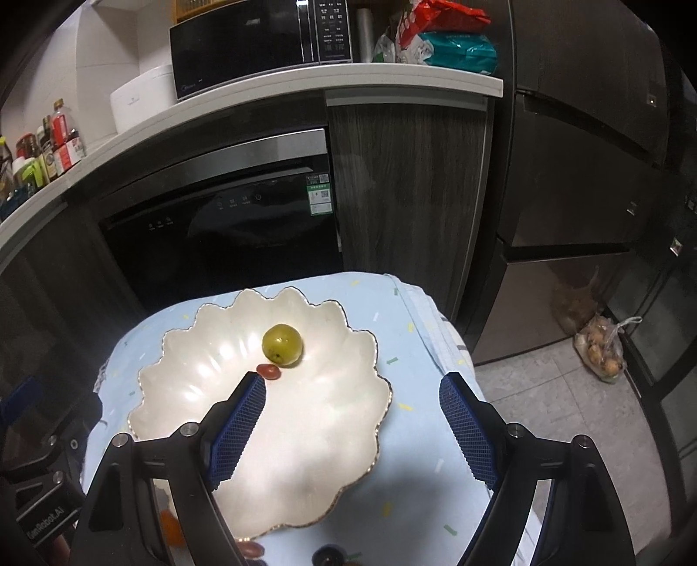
Point (441, 127) and point (478, 102): distance? In cm, please. Leave out the unit.
Answer: 10.2
Camera distance of point (292, 353)? In cm, please. Leave out the unit.
Answer: 29.8
Please tell me whether point (289, 275) or point (493, 186) is farther from the camera.
Answer: point (289, 275)
Distance from camera to point (314, 509): does it exceed 30 cm?
Answer: no
I want to know how far point (278, 83) is from the camera. In cm, please. Leave out the unit.
Answer: 31.0
